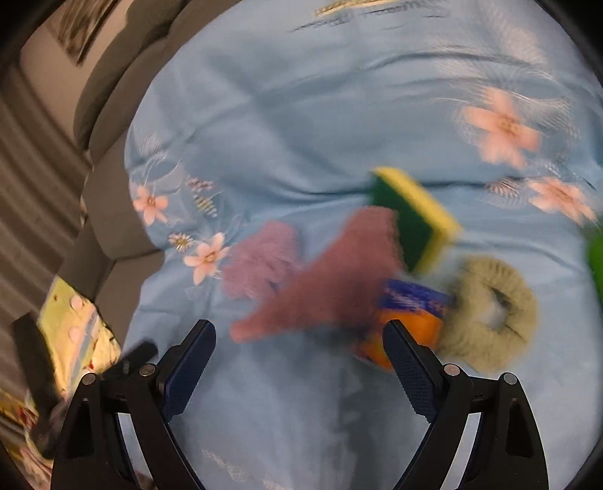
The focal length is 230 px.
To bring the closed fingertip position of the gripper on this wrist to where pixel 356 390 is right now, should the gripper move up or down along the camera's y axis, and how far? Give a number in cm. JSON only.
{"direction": "down", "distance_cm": 7.5}

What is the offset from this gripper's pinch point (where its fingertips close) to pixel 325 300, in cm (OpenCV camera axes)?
(2.2, 0.2, 7.5)

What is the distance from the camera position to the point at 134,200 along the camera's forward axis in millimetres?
392

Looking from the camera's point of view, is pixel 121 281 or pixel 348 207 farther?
pixel 121 281

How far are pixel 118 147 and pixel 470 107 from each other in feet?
2.46

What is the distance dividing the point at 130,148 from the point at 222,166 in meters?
0.25

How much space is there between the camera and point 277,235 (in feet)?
0.90

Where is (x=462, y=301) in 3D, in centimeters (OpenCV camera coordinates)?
(11.3, 3.0, 12.9)

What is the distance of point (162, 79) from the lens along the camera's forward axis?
0.842 feet

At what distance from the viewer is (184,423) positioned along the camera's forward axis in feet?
0.68

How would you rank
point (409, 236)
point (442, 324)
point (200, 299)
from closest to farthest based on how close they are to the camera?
point (442, 324), point (409, 236), point (200, 299)

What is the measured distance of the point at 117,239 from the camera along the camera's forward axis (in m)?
0.56

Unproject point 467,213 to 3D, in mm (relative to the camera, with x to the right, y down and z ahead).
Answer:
(186, -49, 204)

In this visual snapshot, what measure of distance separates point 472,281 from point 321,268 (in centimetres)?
15.0

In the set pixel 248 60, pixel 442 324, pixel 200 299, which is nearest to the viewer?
pixel 442 324

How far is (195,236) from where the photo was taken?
460 mm

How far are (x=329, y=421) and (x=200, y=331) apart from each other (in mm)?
141

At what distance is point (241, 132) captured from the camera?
281mm

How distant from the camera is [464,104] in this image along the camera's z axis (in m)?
0.15

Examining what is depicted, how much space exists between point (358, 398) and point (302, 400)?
5.2 cm

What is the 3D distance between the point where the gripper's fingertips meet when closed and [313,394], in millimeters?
101

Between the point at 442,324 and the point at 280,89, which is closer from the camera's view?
the point at 442,324

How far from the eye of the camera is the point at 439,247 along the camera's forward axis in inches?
6.44

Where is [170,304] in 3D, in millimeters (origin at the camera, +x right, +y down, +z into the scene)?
(-241, 88, 379)

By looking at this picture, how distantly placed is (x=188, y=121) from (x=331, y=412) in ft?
1.37

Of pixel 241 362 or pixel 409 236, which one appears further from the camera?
pixel 241 362

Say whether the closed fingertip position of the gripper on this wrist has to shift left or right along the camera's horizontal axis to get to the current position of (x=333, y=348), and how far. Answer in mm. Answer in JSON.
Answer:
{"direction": "right", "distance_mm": 30}
